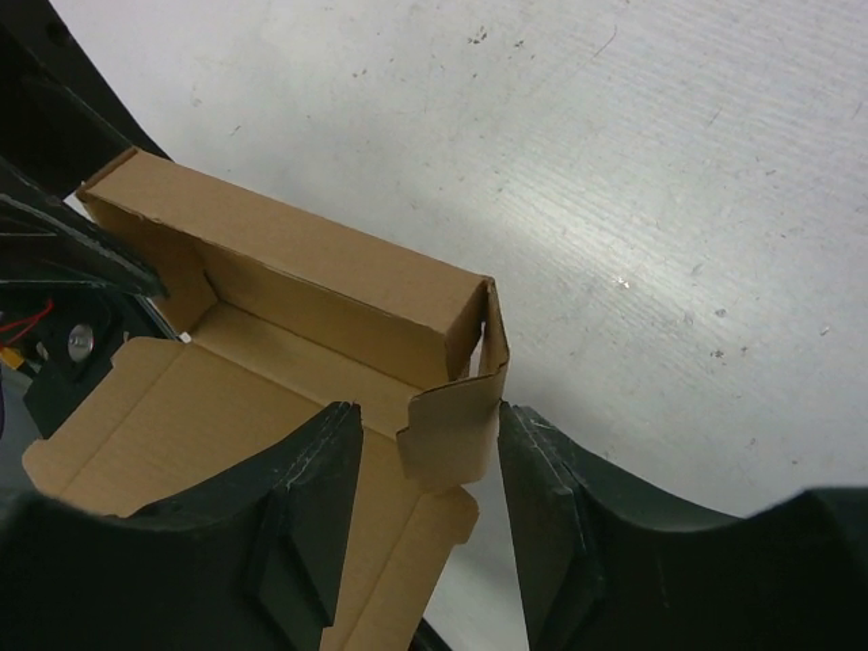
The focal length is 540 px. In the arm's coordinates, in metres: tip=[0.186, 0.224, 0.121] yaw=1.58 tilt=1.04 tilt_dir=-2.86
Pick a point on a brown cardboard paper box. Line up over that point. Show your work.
Brown cardboard paper box: pixel (305, 312)
Where the gripper would land: (530, 388)
Offset right in the picture ≈ -0.057 m
Offset up in the picture ≈ 0.029 m
Picture right, in the arm's axes = (cos(yaw), sin(yaw)) = (cos(1.58), sin(1.58)) = (-0.009, 1.000)
Picture up, in the arm's axes = (-sin(yaw), cos(yaw)) = (-1.000, -0.009)
Move = offset right · picture right + offset up · picture up = -0.057 · (-0.009, 1.000) + 0.029 · (-1.000, -0.009) = (-0.028, -0.057) m
New position = tip + move = (0.186, 0.224) + (-0.028, -0.057) = (0.158, 0.167) m
Distance to move = √((-0.028)² + (-0.057)²) = 0.064 m
Already lined up (within 0.02 m)? 0.064 ≥ 0.02, so no
